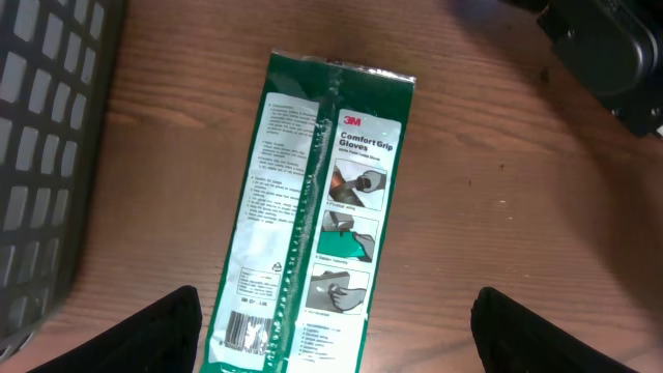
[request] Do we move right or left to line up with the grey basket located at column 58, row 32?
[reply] Left.
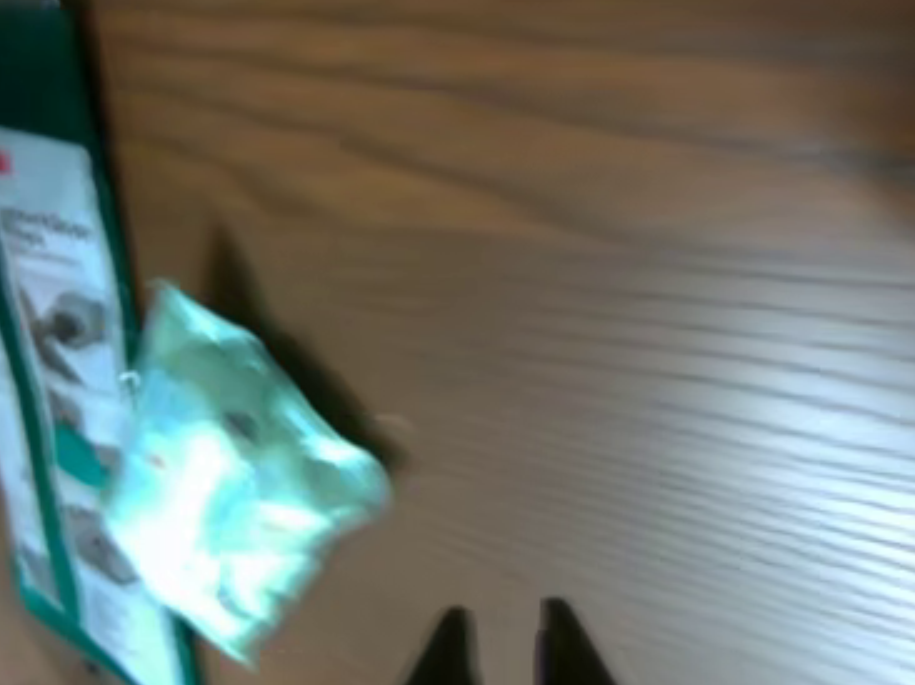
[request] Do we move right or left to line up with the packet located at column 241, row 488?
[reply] Left.
